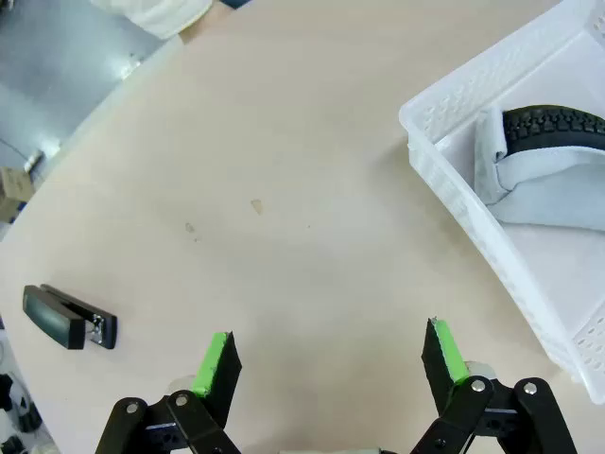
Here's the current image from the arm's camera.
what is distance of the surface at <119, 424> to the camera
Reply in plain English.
From the lens, the surface at <119, 424> is about 0.079 meters away.

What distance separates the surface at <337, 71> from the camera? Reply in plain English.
The distance between the lens and the surface at <337, 71> is 0.259 meters.

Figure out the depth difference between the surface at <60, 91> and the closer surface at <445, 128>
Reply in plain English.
The difference in camera distance, the surface at <60, 91> minus the surface at <445, 128>, is 0.889 meters.

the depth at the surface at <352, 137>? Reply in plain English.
From the lens, the surface at <352, 137> is about 0.251 meters away.

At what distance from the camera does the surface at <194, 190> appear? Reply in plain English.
Relative to the camera, the surface at <194, 190> sits at a depth of 0.269 meters.

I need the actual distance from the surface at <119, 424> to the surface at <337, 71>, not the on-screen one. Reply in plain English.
The surface at <119, 424> and the surface at <337, 71> are 0.277 meters apart.

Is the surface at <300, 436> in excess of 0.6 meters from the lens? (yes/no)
No.

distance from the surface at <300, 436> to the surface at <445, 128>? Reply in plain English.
A string stretched from the surface at <300, 436> to the surface at <445, 128> would measure 0.257 meters.

